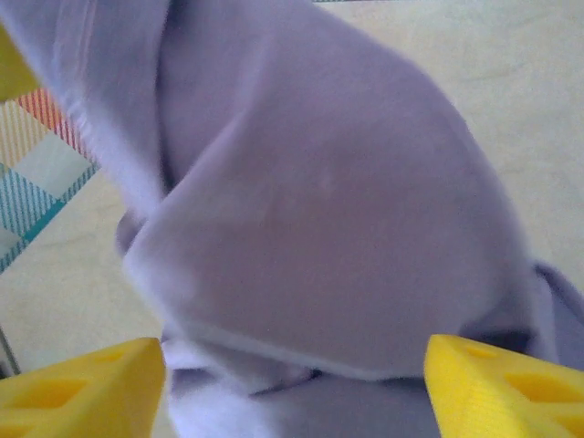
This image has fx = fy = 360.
Question: What's the 3D distance pixel (569,283) to pixel (537,31)?
Answer: approximately 0.294 m

Question: Is pixel (50,340) more in the foreground than pixel (557,310)? (yes/no)
Answer: no

Question: What distance is pixel (40,278) from the camera at?
Answer: approximately 0.511 m

Question: I want to know how far pixel (537,31) is from the camera.
Answer: approximately 0.388 m

Question: need distance pixel (110,331) to pixel (557,310)
Answer: approximately 0.422 m

Question: How far is pixel (524,76) located from pixel (40,278)?
Answer: approximately 0.658 m

Question: Let me know the depth of pixel (569,283).
Answer: approximately 0.252 m

